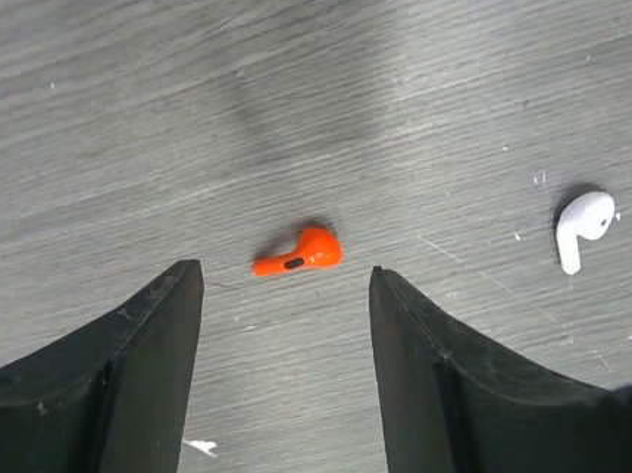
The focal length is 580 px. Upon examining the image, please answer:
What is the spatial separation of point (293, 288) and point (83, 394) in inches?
5.99

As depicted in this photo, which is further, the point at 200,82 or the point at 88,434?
the point at 200,82

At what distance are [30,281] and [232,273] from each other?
77 millimetres

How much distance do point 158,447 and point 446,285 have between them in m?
0.140

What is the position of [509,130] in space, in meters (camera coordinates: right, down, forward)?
(0.061, -0.034, 0.183)

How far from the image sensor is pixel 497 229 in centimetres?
20.4

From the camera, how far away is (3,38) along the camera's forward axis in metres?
0.162

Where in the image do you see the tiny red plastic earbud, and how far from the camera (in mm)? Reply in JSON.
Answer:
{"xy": [302, 251], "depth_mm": 195}

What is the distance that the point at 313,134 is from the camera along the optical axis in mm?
182

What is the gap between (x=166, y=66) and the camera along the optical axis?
169mm

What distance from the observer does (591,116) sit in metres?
0.181

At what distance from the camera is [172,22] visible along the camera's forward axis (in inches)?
6.35

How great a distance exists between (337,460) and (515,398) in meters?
0.227

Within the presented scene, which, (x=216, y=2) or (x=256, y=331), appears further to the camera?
(x=256, y=331)

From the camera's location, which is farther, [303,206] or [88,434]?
[303,206]

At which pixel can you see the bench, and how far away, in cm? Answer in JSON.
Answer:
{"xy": [41, 30], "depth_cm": 16.1}

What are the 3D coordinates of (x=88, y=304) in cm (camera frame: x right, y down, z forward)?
(-8.7, 2.6, 21.8)

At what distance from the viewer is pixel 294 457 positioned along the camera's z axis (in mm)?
270

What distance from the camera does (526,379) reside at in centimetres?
7.7
